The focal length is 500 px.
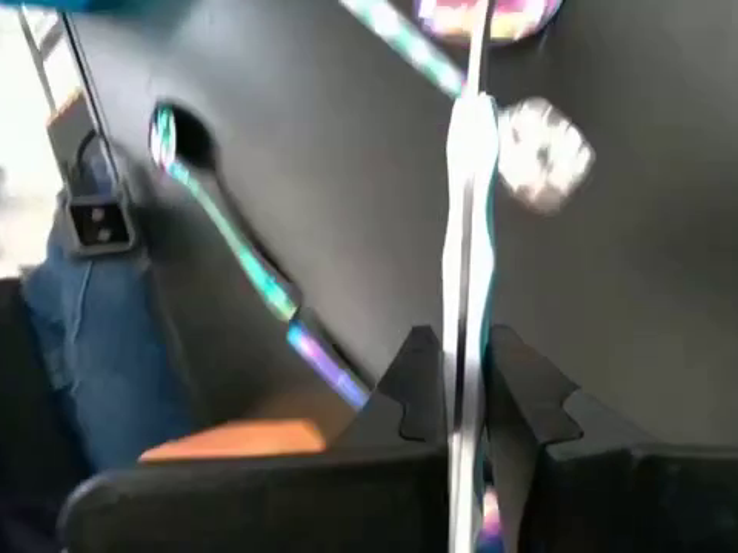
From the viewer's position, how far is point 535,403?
0.072 m

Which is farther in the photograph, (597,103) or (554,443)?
(597,103)

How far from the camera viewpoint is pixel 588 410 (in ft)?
0.220

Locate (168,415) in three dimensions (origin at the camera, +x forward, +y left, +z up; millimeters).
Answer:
(465, 179, -125)

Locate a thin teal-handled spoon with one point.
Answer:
(469, 200)

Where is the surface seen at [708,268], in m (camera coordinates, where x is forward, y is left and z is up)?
(0.193, -0.139, 0.003)

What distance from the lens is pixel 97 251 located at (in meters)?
0.417

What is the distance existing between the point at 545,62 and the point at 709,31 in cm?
6.5

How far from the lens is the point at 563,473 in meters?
0.060

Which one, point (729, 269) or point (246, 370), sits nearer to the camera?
point (729, 269)

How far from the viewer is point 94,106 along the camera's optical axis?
1.514 feet

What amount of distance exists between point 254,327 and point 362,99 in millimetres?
182

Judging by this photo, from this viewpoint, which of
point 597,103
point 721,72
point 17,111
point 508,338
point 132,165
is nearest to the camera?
point 508,338

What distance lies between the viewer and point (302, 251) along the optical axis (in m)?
0.331

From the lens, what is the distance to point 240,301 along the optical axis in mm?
378

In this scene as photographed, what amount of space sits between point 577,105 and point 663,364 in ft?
0.396

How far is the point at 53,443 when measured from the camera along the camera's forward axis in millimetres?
615

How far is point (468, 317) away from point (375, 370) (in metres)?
0.225
